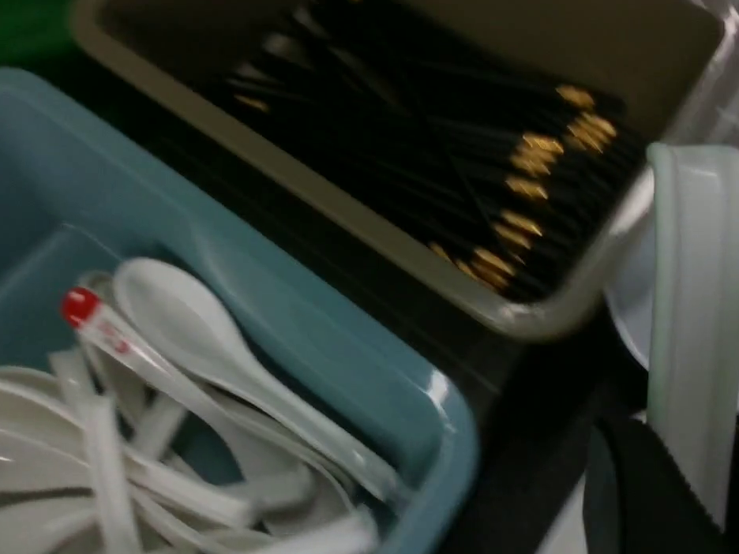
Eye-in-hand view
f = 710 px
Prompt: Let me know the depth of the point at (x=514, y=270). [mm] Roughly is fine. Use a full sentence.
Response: The distance between the lens and the point at (x=514, y=270) is 393 mm.

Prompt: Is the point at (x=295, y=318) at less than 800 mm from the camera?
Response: Yes.

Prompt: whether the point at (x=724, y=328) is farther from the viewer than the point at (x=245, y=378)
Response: No.

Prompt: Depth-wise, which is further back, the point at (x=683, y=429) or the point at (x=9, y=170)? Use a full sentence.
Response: Checking the point at (x=683, y=429) against the point at (x=9, y=170), the farther from the camera turns out to be the point at (x=9, y=170).

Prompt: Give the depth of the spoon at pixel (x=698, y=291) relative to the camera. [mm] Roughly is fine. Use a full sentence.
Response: From the viewpoint of this photo, the spoon at pixel (x=698, y=291) is 104 mm away.

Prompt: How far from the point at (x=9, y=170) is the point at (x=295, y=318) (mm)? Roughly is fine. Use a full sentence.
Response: distance from the point at (x=295, y=318) to the point at (x=9, y=170) is roughly 168 mm

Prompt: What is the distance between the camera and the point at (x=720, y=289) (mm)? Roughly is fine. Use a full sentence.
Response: Looking through the camera, the point at (x=720, y=289) is about 104 mm away.

